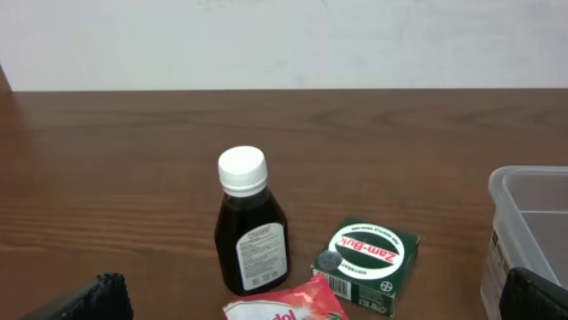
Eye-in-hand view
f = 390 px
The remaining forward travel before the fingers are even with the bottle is 13.8 cm.
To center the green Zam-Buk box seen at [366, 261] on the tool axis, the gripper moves 4.3 cm to the right and 12.3 cm down.
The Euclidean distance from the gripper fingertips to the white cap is 16.0 cm.
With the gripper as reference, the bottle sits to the left.
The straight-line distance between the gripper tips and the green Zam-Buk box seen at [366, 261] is 19.7 cm.
